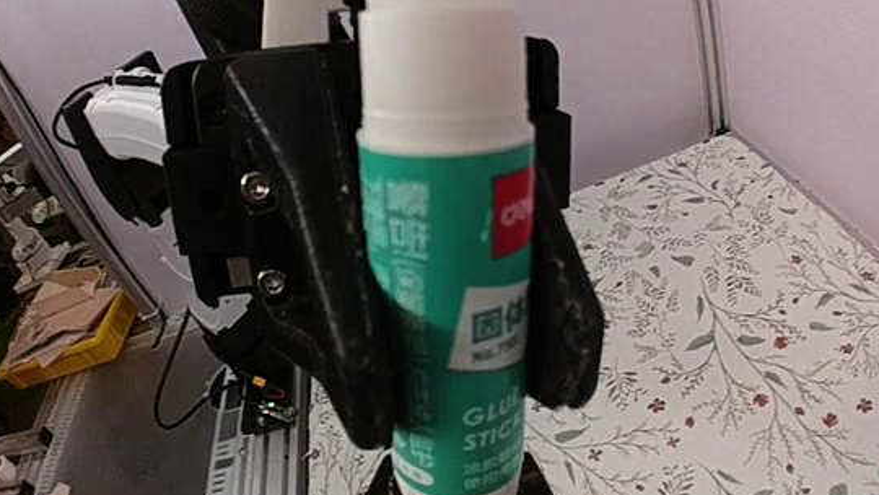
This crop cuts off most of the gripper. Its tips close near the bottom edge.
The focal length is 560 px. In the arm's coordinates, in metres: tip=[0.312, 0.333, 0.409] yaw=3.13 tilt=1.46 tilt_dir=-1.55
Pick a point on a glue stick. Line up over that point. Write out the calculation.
Glue stick: at (446, 129)
Where the gripper would land: (458, 474)
Error right in the picture ~ 0.020 m (measured parallel to the ground, though from here the point appears left of the landing spot)
Error up in the picture ~ -0.004 m
Picture right, in the arm's axes = (cos(yaw), sin(yaw)) = (cos(3.13), sin(3.13)) = (-1.000, 0.012)
Picture up, in the arm's axes = (-sin(yaw), cos(yaw)) = (-0.012, -1.000)
Move = error right * picture right + error up * picture up = 0.020 * (-1.000, 0.012) + (-0.004) * (-0.012, -1.000) = (-0.020, 0.004) m
New position = tip + move = (0.312, 0.333) + (-0.020, 0.004) = (0.292, 0.337) m
Distance to move = sqrt((-0.020)**2 + 0.004**2) = 0.02040 m
Lined up already (within 0.02 m)? 0.02040 >= 0.02, so no
